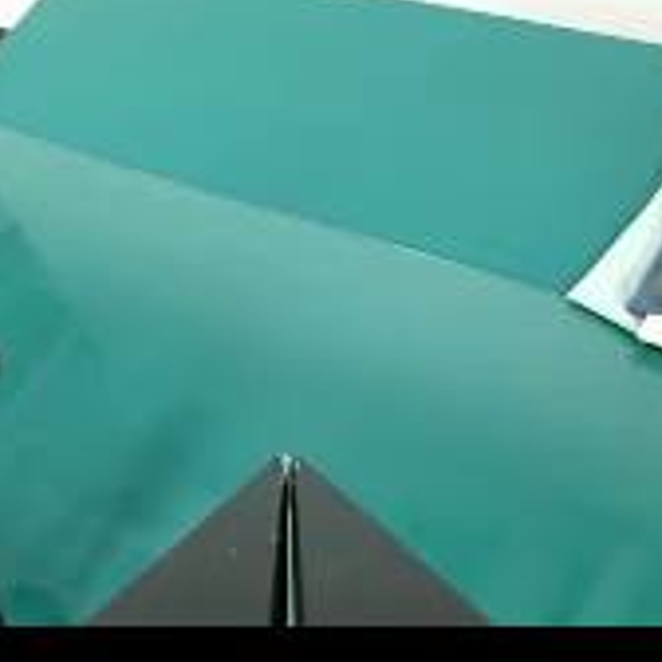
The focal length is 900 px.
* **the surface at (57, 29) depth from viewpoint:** 102 centimetres
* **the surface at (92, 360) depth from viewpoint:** 74 centimetres
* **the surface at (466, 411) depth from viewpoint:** 68 centimetres
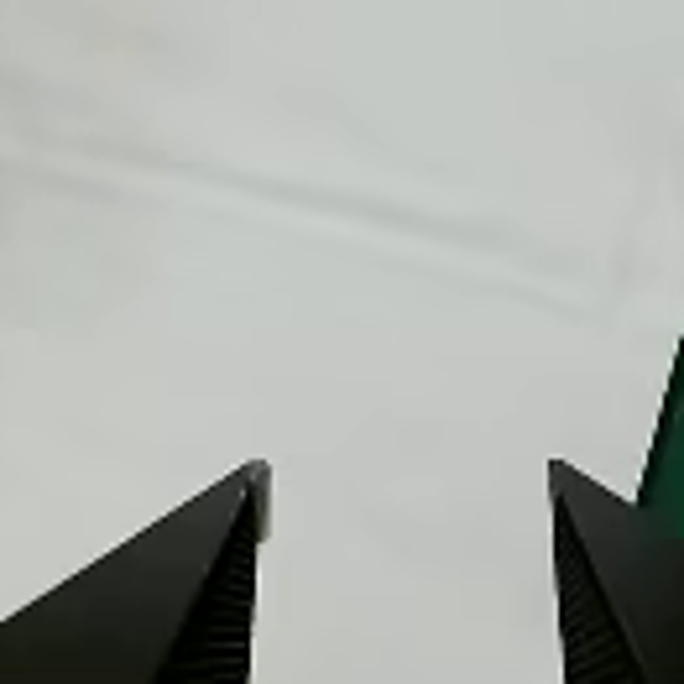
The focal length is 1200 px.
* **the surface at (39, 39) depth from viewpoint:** 34 centimetres
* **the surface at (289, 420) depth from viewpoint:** 36 centimetres
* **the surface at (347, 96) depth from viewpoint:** 33 centimetres
